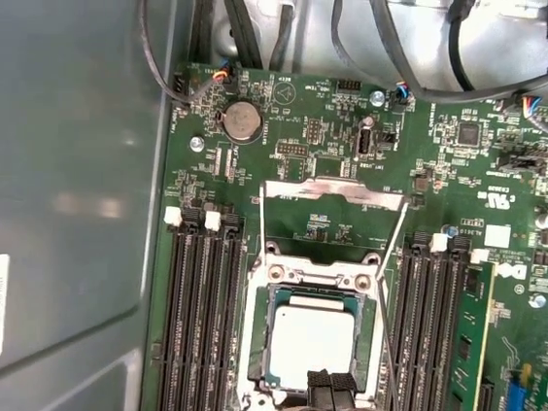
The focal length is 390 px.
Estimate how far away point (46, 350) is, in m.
0.13
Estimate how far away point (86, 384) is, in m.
0.17
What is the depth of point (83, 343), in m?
0.15
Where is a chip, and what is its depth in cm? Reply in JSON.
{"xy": [467, 130], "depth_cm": 20.8}
